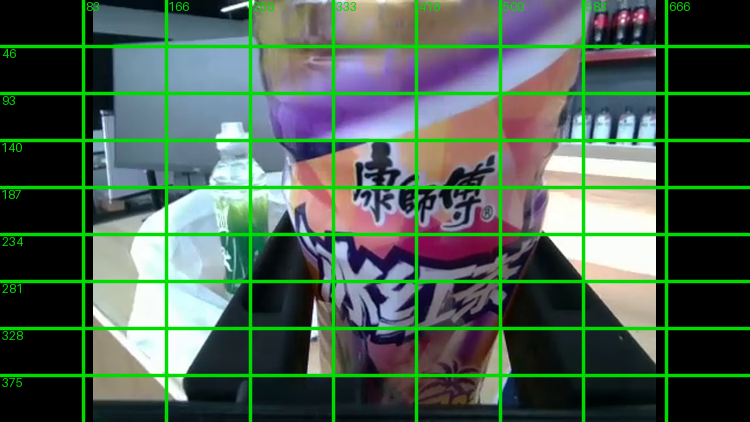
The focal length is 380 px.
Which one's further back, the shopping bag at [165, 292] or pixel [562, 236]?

Pixel [562, 236].

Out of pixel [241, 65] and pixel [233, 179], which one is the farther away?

Pixel [241, 65].

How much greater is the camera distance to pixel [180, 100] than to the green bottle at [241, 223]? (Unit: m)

0.423 meters.

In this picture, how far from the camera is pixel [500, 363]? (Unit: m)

0.359 meters.

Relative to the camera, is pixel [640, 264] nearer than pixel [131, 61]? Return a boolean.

True

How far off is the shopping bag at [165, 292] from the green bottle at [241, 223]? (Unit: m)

0.112 meters.

